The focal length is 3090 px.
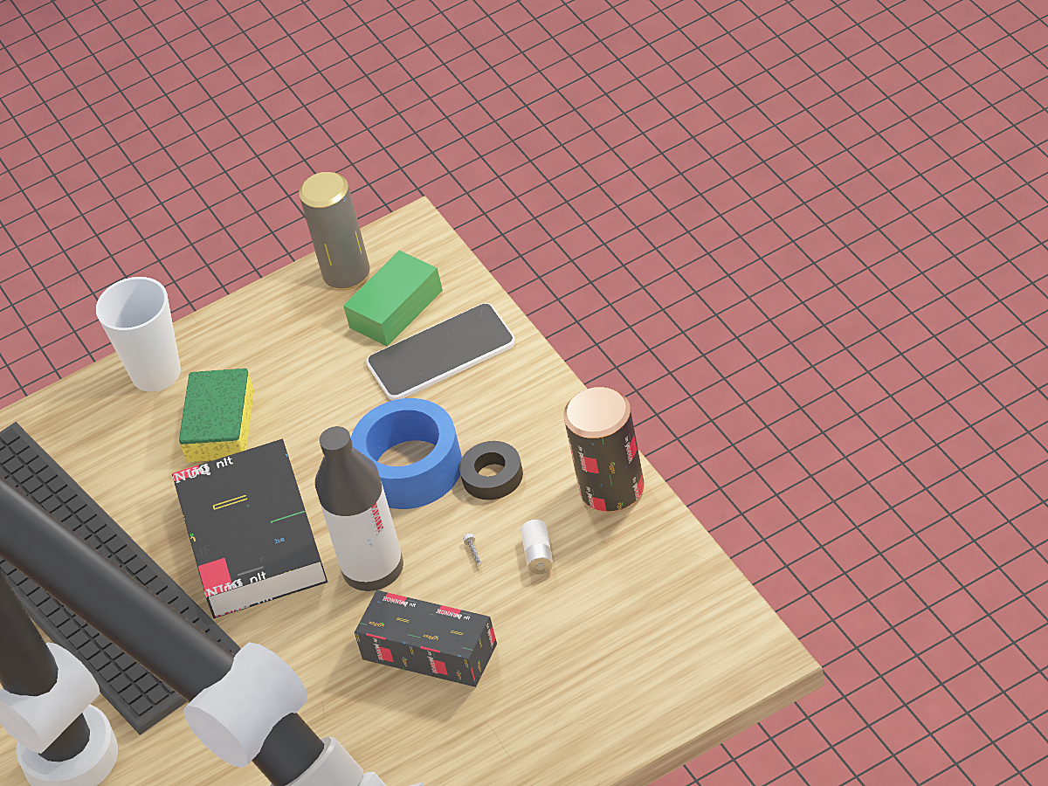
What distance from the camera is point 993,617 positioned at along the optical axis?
3.756 metres

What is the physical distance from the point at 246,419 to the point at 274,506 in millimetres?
149

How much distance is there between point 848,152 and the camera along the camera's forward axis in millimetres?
4331

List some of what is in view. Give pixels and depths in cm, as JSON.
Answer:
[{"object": "can", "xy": [334, 230], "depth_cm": 329.7}, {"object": "battery", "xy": [536, 547], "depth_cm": 305.1}]

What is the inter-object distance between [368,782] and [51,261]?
1969 mm

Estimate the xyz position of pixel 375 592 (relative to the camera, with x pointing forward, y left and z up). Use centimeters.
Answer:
(307.7, 14.8, -19.8)

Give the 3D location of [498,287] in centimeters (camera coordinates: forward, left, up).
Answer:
(333.5, 2.8, 11.3)

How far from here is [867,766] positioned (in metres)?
3.639

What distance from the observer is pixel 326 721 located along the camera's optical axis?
2.979 meters

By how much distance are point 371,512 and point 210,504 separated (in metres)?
0.221

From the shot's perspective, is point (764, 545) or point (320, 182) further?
point (764, 545)

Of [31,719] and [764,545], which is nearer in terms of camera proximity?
[31,719]

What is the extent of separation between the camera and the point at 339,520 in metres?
3.001

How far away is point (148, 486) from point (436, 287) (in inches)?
14.99

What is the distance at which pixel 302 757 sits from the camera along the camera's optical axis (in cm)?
257.9

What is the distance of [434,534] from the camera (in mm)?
3116

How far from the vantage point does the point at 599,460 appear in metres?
3.038

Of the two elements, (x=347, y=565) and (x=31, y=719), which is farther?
(x=347, y=565)
